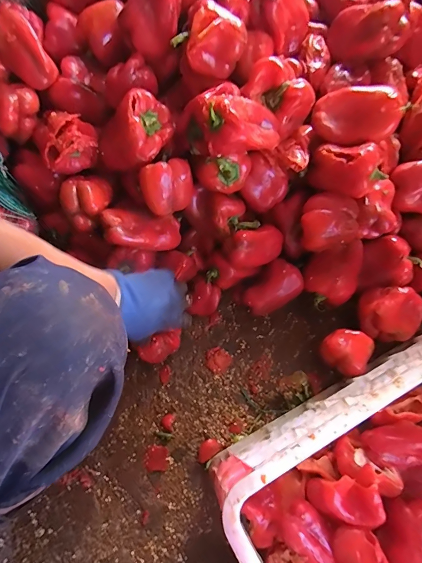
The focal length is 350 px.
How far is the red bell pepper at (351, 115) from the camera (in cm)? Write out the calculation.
Opposite edges: (311, 121), (403, 109)
True size ≈ 14.5 cm
Size in pixels = √((403 − 311)² + (121 − 109)²) = 93 px
Depth = focal length × true size / size in pixels = 350 × 14.5 / 93 = 54.6 cm
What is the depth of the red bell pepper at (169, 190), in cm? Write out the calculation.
Opposite edges: (159, 161), (172, 214)
True size ≈ 8.5 cm
Size in pixels = √((172 − 159)² + (214 − 161)²) = 55 px
Depth = focal length × true size / size in pixels = 350 × 8.5 / 55 = 54.1 cm
